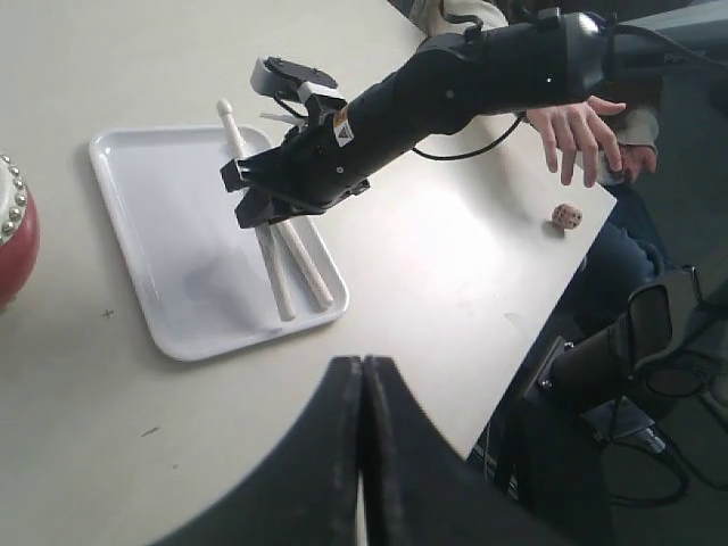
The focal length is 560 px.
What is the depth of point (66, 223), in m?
0.484
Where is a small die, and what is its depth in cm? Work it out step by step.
Location: (565, 215)
Opposite edges: (552, 216), (581, 216)
Size in pixels = 581 − 552 = 29 px
Real size ≈ 3.6 cm
Depth = focal length × real size ÷ size in pixels = 560 × 3.6 ÷ 29 = 69.5 cm
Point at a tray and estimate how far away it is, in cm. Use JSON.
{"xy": [159, 228], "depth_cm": 51.5}
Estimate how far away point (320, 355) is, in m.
0.505
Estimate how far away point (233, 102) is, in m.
0.641
